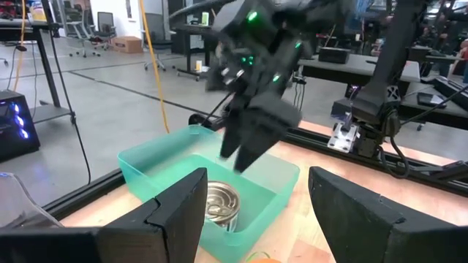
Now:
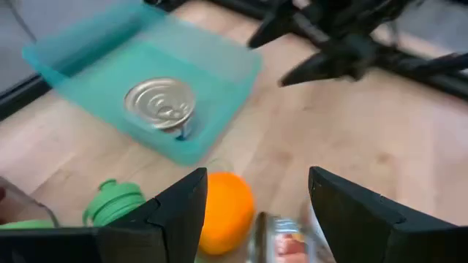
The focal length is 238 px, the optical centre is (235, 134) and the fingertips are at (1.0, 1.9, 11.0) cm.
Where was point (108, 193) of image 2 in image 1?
out of view
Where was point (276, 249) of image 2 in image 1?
out of view
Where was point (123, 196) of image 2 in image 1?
out of view
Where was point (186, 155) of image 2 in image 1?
[230, 247]
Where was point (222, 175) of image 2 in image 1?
[262, 259]
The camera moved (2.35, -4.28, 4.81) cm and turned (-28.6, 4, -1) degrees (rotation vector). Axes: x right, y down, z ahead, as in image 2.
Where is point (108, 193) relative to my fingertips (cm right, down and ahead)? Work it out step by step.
Match in image 1: out of view, so can't triangulate
Estimated depth ≈ 21.2 cm
Right of the camera ≈ -11.5 cm
Down from the camera ≈ 5.3 cm
Offset = (right, down, depth) - fingertips = (-11.5, 5.3, 21.2) - (1.0, 1.9, 11.0) = (-12.5, 3.4, 10.2) cm
Would closing now pinch that exact spot? no
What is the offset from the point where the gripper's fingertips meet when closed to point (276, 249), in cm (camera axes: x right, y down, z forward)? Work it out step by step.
Match in image 1: out of view, so can't triangulate
Estimated depth ≈ 17.8 cm
Right of the camera = (x - centre x) · depth / focal length = (276 - 235) · 17.8 / 238 = 3.1 cm
Down from the camera = (y - centre y) · depth / focal length = (249 - 134) · 17.8 / 238 = 8.6 cm
Offset = (right, down, depth) - fingertips = (3.1, 8.6, 17.8) - (1.0, 1.9, 11.0) = (2.1, 6.7, 6.8) cm
Would closing now pinch that exact spot? no
